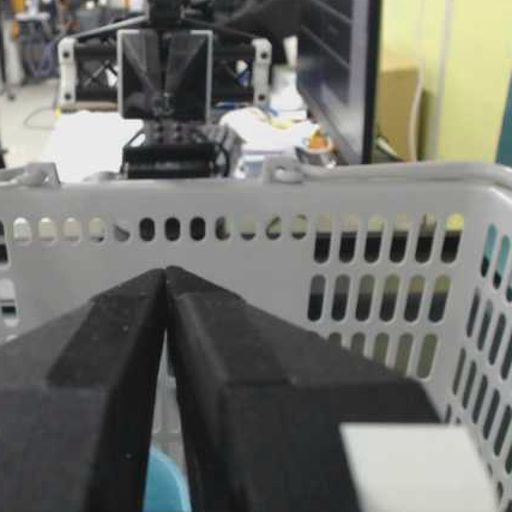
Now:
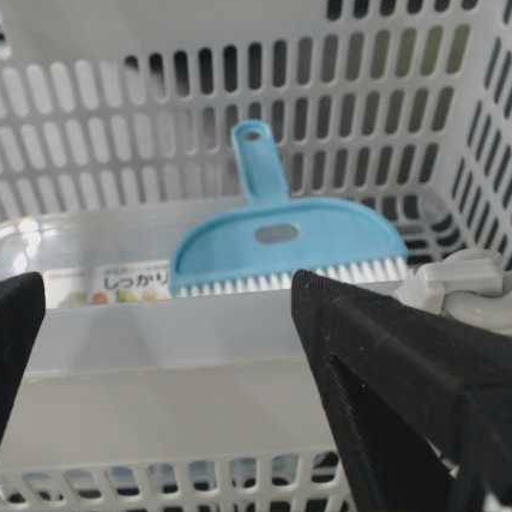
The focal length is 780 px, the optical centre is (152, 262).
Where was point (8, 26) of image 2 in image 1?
[20, 300]
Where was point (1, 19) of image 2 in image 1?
[15, 294]
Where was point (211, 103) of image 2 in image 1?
hidden
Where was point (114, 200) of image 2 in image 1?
hidden
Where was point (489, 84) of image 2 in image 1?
[458, 388]
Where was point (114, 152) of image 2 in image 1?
hidden
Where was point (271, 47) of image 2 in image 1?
hidden
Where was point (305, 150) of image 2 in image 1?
hidden
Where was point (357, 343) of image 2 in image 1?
on the gripper
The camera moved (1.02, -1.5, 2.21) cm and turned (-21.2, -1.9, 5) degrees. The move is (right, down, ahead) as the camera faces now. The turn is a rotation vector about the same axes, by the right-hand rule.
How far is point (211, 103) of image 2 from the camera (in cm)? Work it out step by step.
Match in image 1: hidden, so can't triangulate
Depth by eye ≈ 49.0 cm
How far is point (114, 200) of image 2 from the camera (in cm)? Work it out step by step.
Match in image 1: hidden, so can't triangulate
Depth by eye ≈ 52.6 cm
